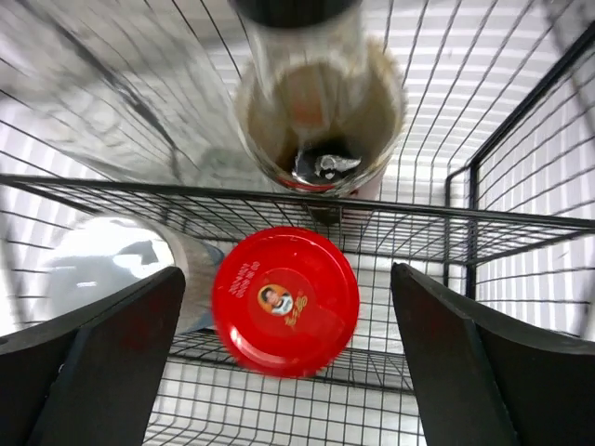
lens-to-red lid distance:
15.8 cm
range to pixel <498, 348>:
7.0 cm
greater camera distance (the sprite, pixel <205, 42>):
Not in this picture
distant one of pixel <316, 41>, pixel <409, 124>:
Pixel <409, 124>
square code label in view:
NO
